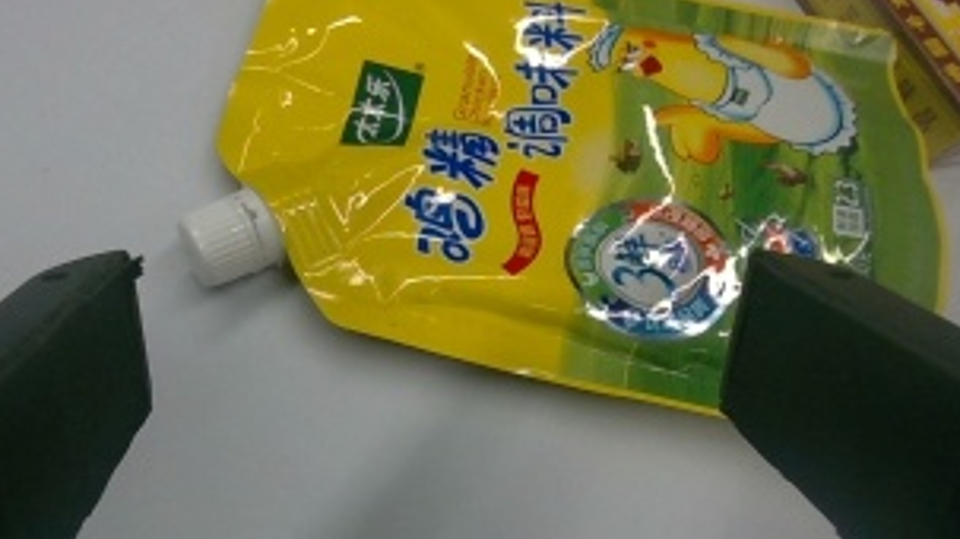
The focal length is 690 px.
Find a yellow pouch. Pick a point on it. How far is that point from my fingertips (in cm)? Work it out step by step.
Where the fingertips would meet: at (422, 291), depth ~ 10.8 cm
Yellow pouch: at (606, 144), depth ~ 19.6 cm
Forward = object depth - fingertip depth = 19.6 - 10.8 = 8.8 cm
Right of the fingertips ~ 5.6 cm
Down from the fingertips ~ -4.6 cm
Distance = sqrt(forward**2 + right**2 + down**2) = sqrt(8.8**2 + 5.6**2 + (-4.6)**2) = 11.4 cm
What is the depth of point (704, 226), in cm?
18.0
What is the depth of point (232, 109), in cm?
19.9
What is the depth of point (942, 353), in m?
0.067
